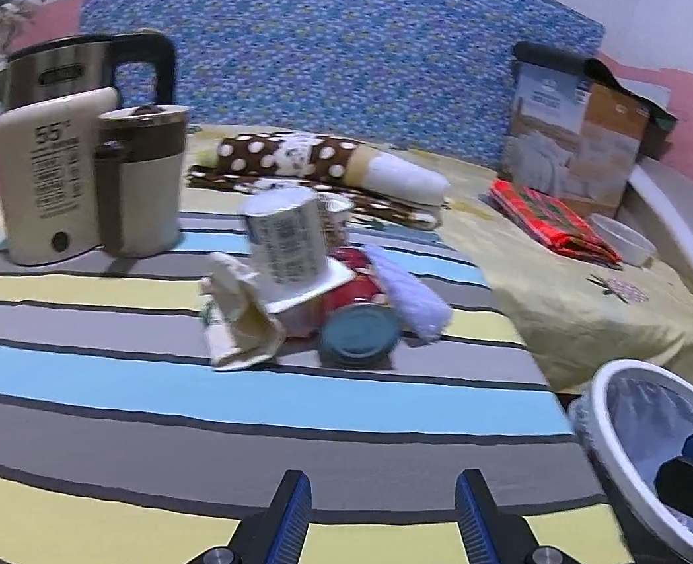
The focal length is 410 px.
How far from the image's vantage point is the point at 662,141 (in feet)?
3.60

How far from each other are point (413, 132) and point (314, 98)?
373 millimetres

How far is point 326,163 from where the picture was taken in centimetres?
75.3

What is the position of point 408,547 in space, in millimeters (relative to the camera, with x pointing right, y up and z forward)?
(27, -118, 153)

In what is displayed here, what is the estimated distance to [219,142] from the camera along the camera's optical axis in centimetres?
74.4

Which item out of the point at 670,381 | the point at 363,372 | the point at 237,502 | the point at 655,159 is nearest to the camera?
the point at 237,502

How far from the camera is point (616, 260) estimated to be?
85.7 cm

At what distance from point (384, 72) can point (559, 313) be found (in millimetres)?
1071

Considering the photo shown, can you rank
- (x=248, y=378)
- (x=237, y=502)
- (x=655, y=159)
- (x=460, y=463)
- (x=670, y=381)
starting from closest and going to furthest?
(x=237, y=502) → (x=460, y=463) → (x=248, y=378) → (x=670, y=381) → (x=655, y=159)

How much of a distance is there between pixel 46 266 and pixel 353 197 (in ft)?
1.81

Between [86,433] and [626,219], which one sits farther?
[626,219]

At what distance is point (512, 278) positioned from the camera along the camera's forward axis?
63.2 centimetres

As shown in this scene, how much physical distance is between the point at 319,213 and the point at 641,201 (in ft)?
4.42

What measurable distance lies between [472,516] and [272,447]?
135 mm

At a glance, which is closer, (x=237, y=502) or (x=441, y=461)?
(x=237, y=502)

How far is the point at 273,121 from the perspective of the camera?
1341 mm

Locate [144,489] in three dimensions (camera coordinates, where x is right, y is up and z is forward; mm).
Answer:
(-99, -91, 157)

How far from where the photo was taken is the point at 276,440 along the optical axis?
199 millimetres

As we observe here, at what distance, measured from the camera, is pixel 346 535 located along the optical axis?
0.16 metres

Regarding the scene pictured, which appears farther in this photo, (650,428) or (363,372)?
(650,428)

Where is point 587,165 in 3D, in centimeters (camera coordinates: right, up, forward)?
(73.2, 41.0, 109.4)

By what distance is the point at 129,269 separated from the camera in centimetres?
33.0

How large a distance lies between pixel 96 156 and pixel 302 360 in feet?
0.74
